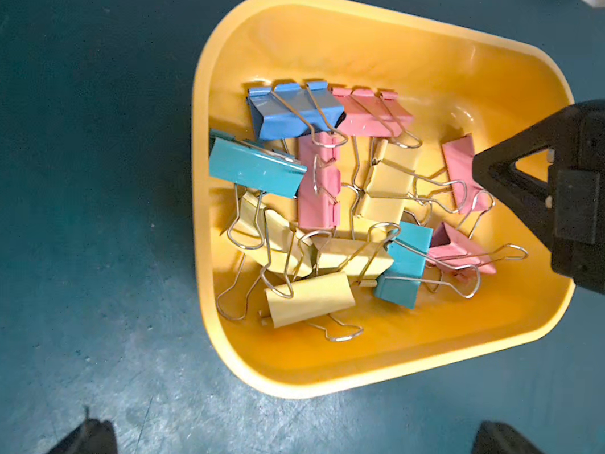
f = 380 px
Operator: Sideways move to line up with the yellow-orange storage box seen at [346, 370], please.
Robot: 2.3 centimeters to the right
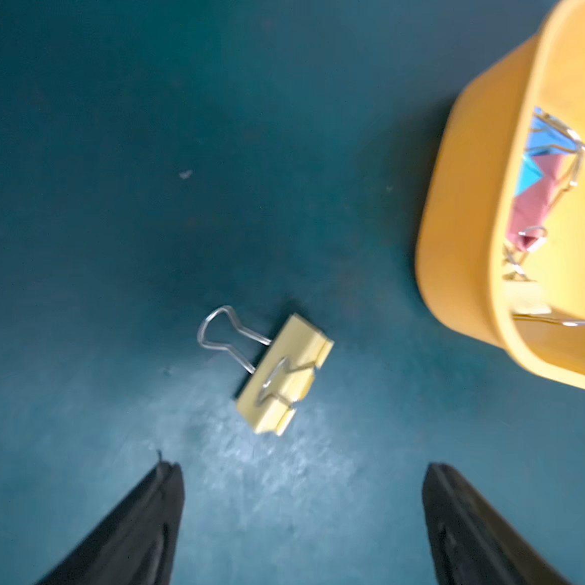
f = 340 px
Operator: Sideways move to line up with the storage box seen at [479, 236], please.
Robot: 7.1 centimeters to the right
